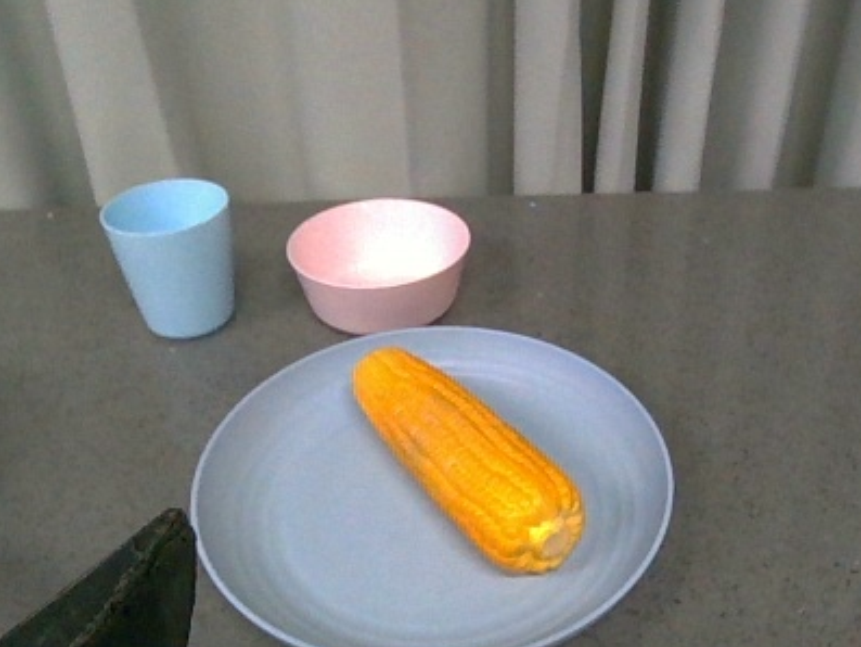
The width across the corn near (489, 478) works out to 2in.
